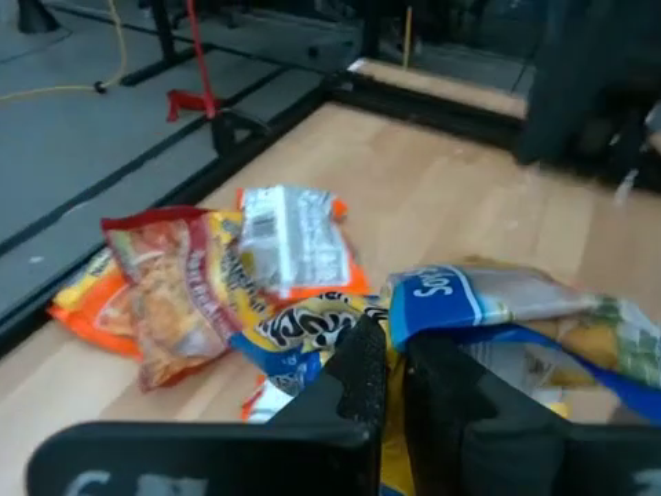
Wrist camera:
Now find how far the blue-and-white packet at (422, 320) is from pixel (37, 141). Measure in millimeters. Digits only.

2533

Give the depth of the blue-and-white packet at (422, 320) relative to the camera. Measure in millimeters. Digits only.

93

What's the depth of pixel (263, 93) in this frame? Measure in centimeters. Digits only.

254.6

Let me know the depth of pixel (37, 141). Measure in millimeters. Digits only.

2139

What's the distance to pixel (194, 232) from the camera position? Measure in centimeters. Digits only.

35.6

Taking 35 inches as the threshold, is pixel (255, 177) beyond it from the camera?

nope

